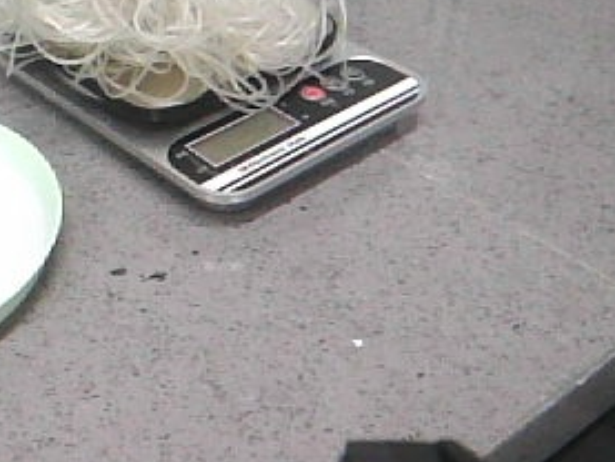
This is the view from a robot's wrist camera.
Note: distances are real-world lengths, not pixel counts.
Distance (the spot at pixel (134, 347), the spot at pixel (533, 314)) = 16.0 cm
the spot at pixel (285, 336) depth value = 43.1 cm
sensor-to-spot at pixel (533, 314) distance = 45.3 cm
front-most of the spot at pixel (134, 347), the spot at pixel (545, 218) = the spot at pixel (134, 347)
